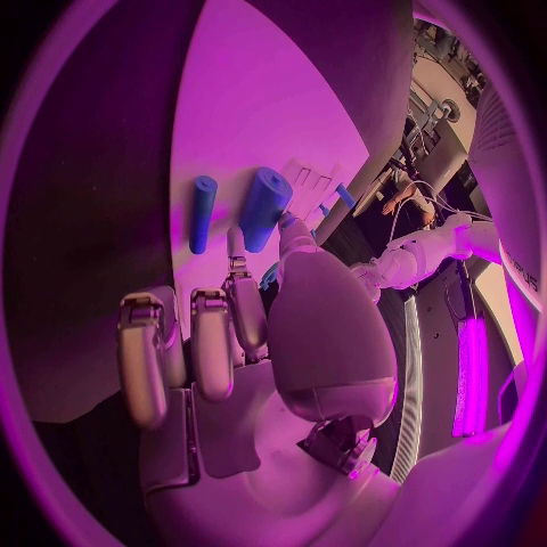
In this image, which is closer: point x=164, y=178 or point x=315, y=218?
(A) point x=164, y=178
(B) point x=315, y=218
(A)

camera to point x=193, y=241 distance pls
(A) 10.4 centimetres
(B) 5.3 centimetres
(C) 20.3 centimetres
(A)

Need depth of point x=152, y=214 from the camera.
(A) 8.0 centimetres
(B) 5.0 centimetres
(A)

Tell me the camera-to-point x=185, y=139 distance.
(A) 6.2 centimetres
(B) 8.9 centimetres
(A)

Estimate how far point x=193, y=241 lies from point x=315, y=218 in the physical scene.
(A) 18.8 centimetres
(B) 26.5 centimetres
(B)

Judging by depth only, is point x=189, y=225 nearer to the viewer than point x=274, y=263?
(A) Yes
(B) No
(A)

